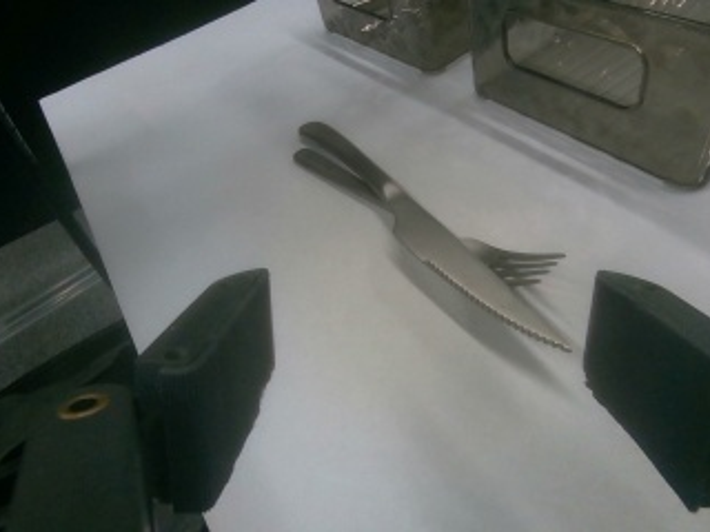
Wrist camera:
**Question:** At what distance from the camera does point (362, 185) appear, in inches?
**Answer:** 10.8 inches

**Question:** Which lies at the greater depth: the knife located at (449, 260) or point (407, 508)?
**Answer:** the knife located at (449, 260)

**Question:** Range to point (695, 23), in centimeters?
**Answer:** 16.7 centimeters

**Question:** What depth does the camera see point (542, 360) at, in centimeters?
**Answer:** 18.3 centimeters

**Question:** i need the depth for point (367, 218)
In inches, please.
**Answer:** 10.2 inches

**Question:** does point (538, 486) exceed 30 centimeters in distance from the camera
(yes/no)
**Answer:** no

